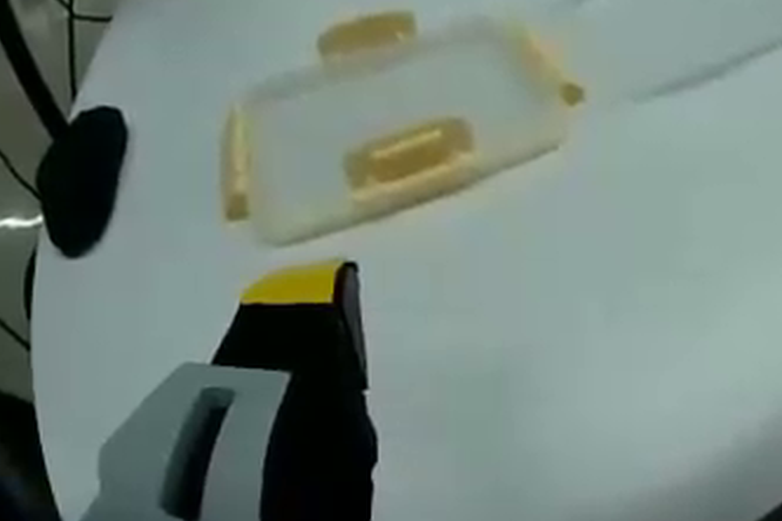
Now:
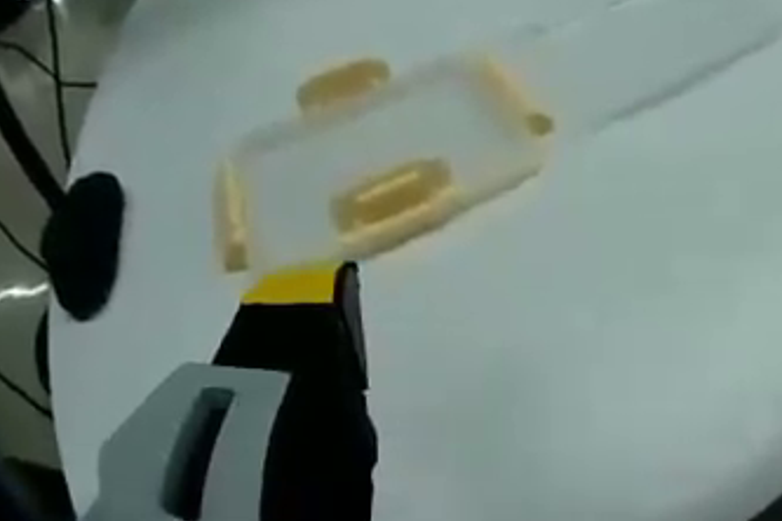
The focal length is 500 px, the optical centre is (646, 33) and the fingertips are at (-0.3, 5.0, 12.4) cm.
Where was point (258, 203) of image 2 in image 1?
[267, 152]
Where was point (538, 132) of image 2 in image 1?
[569, 101]
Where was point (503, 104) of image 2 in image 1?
[536, 70]
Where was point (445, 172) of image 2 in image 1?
[467, 134]
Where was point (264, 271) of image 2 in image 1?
[266, 244]
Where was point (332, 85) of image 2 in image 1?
[355, 35]
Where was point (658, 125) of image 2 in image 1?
[691, 107]
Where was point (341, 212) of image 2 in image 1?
[355, 168]
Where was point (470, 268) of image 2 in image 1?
[487, 237]
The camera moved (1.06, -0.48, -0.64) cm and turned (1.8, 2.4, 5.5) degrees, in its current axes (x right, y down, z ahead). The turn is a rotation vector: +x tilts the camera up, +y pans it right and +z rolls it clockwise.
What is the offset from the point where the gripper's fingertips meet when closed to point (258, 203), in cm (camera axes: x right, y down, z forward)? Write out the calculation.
Same point in image 1: (267, 152)
Lens distortion: too large to triangulate
Estimated depth ≈ 19.8 cm
Right of the camera ≈ -21.1 cm
Down from the camera ≈ 9.2 cm
Offset = (right, down, depth) - fingertips = (-21.1, 9.2, 19.8) - (-0.3, 5.0, 12.4) = (-20.8, 4.2, 7.4) cm
Between the fingers? no
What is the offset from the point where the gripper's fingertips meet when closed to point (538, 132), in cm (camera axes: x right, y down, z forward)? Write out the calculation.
Same point in image 1: (569, 101)
Lens distortion: too large to triangulate
Estimated depth ≈ 27.2 cm
Right of the camera ≈ -6.0 cm
Down from the camera ≈ 5.6 cm
Offset = (right, down, depth) - fingertips = (-6.0, 5.6, 27.2) - (-0.3, 5.0, 12.4) = (-5.7, 0.6, 14.8) cm
Between the fingers? no
